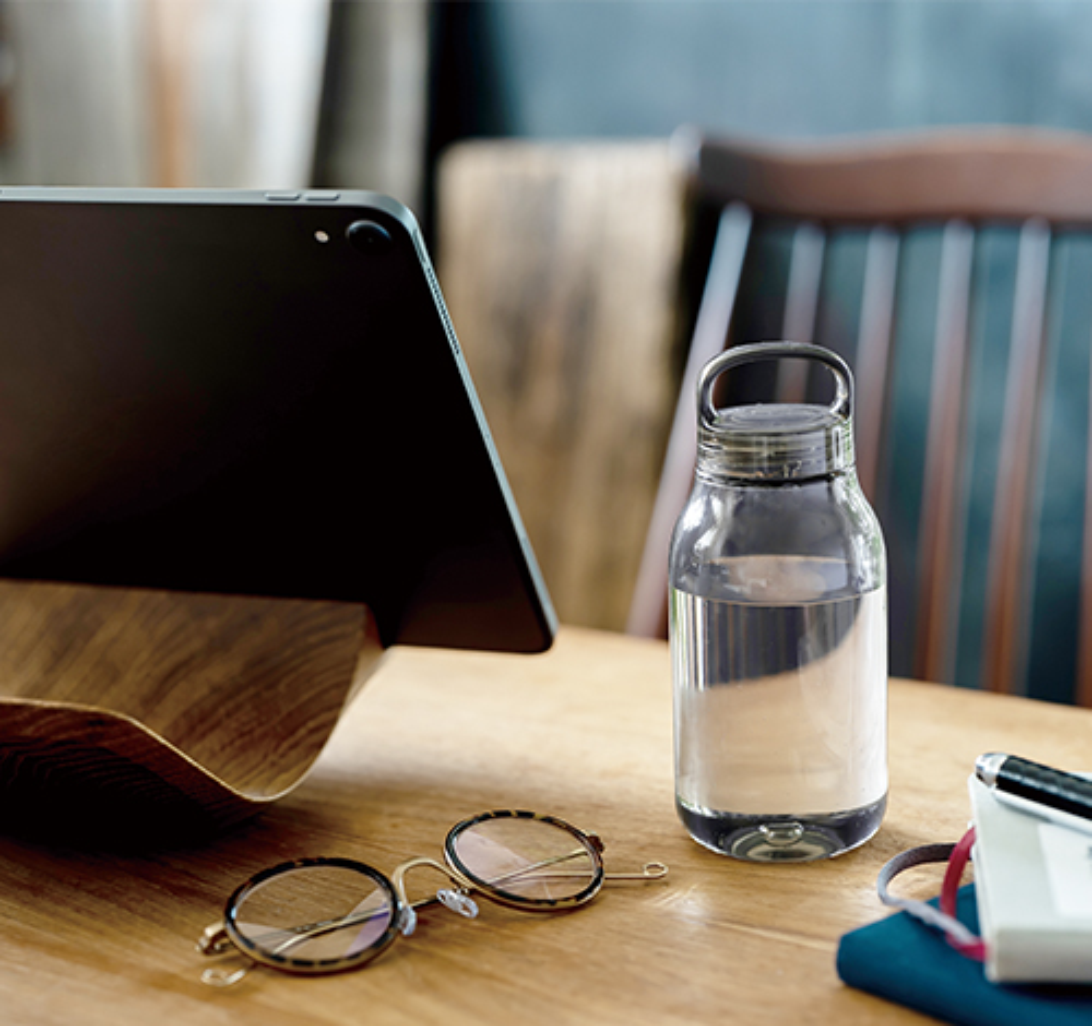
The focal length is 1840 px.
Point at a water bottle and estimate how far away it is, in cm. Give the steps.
Pixel: (780, 627)
Edge pixels: (772, 343), (785, 859)
Apparent span = sqrt((785 - 772)^2 + (859 - 343)^2) = 516 px
Actual span ≈ 16.0 cm
Distance = focal length * actual span / apparent span = 1840 * 16.0 / 516 = 57.1 cm
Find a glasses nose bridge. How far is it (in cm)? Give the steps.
Pixel: (424, 865)
Edge pixels: (392, 878), (461, 874)
Apparent span = sqrt((461 - 392)^2 + (878 - 874)^2) = 69 px
Actual span ≈ 2.2 cm
Distance = focal length * actual span / apparent span = 1840 * 2.2 / 69 = 58.7 cm
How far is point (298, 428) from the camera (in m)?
0.605
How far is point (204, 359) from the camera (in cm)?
58.9
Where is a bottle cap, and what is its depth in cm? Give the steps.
Pixel: (776, 422)
Edge pixels: (699, 428), (852, 418)
Apparent span = sqrt((852 - 699)^2 + (428 - 418)^2) = 153 px
Actual span ≈ 4.6 cm
Distance = focal length * actual span / apparent span = 1840 * 4.6 / 153 = 55.3 cm
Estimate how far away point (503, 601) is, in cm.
64.6
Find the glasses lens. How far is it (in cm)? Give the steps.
Pixel: (315, 915)
Edge pixels: (232, 920), (394, 911)
Apparent span = sqrt((394 - 232)^2 + (920 - 911)^2) = 162 px
Actual span ≈ 4.9 cm
Distance = focal length * actual span / apparent span = 1840 * 4.9 / 162 = 55.7 cm
